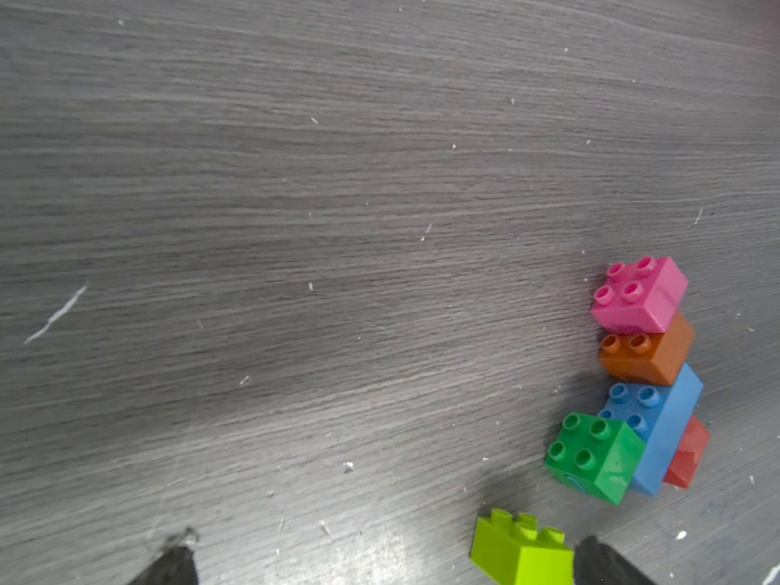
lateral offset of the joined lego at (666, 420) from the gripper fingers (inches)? right 5.4
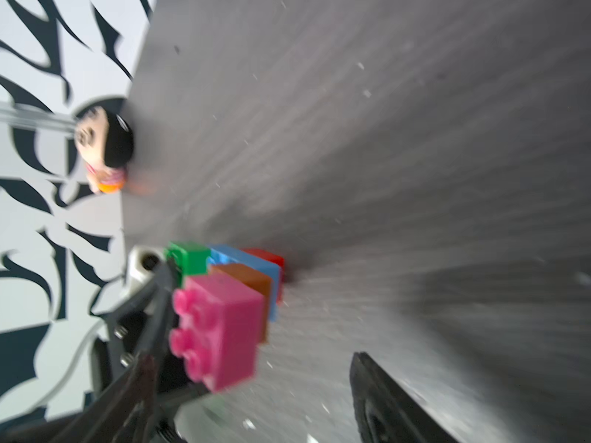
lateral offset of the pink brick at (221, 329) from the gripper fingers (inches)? left 0.6
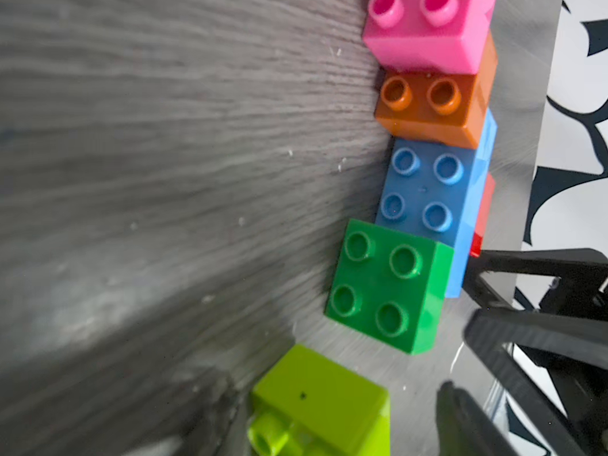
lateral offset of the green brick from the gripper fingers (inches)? right 0.5
